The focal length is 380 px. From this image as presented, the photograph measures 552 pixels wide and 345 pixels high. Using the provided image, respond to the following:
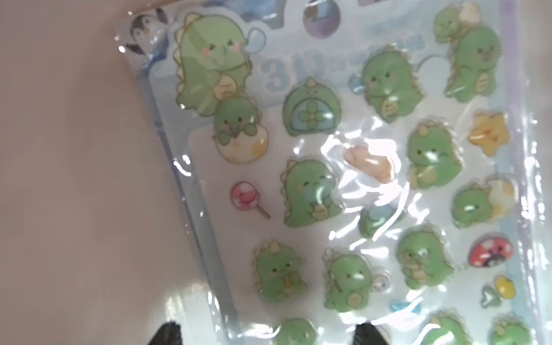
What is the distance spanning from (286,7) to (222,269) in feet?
0.266

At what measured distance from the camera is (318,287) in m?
0.131

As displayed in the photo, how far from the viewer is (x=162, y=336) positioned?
3.49 inches

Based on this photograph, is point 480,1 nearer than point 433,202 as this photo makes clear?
Yes

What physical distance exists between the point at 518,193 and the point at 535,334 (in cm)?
5.0

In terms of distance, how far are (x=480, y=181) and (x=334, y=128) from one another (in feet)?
0.162

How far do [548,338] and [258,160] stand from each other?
0.118m

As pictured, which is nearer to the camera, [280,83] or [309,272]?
[280,83]

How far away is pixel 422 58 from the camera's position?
0.106 meters

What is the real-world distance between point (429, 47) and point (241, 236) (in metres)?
0.079

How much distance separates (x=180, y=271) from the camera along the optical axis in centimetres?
12.9

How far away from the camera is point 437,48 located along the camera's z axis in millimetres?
105

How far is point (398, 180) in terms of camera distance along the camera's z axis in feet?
0.393

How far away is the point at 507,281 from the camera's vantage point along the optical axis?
133 mm

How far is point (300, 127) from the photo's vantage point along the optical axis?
11.3cm

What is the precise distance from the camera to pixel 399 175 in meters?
0.119

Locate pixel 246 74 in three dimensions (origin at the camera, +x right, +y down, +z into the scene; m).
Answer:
(-0.009, -0.027, 0.108)

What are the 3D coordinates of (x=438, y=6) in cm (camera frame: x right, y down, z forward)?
(4.4, -4.3, 10.1)

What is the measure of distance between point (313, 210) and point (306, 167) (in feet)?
0.046

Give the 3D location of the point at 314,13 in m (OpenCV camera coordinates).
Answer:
(0.011, -0.042, 0.101)
